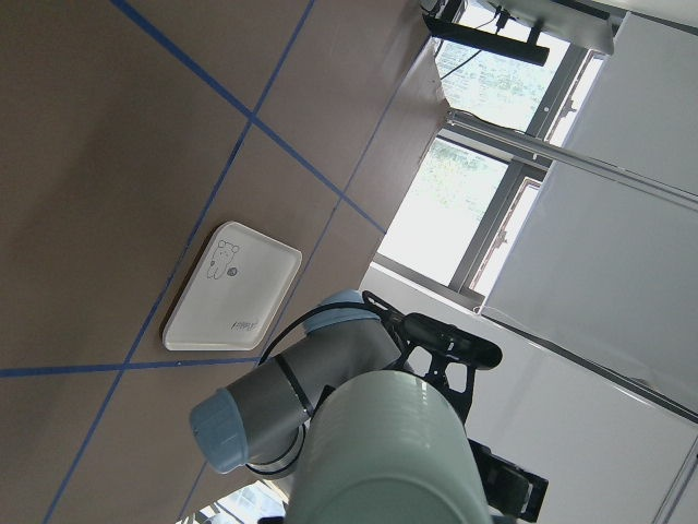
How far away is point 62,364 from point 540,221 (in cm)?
231.7

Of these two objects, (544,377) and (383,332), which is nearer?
(383,332)

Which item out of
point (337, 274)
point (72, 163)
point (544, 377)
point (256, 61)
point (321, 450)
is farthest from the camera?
point (544, 377)

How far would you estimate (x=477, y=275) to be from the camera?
2813 mm

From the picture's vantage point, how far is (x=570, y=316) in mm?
2430

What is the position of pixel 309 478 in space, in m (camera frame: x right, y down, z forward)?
(-0.011, 0.060, 0.143)

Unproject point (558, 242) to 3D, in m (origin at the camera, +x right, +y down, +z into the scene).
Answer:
(1.026, -0.104, 2.475)

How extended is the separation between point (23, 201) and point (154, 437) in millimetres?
539

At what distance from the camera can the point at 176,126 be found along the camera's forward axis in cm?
60.4

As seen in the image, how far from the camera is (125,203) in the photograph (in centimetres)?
59.2

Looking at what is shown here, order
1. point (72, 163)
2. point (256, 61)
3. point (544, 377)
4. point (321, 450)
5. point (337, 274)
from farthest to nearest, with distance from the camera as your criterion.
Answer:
point (544, 377)
point (337, 274)
point (256, 61)
point (72, 163)
point (321, 450)

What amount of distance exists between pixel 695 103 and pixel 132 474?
2708mm

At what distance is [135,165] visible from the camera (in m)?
0.579

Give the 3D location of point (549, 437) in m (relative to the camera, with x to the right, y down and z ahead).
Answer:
(0.939, 0.812, 2.375)

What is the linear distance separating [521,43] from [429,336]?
3.144ft

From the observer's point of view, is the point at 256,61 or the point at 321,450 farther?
the point at 256,61

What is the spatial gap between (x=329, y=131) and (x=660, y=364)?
2112mm

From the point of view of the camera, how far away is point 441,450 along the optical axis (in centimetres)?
14.8

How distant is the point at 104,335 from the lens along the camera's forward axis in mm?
660

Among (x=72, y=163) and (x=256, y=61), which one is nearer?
(x=72, y=163)

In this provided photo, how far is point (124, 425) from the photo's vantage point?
78.9cm

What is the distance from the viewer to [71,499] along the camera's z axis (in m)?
0.758

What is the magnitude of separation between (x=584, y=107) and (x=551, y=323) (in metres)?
1.079
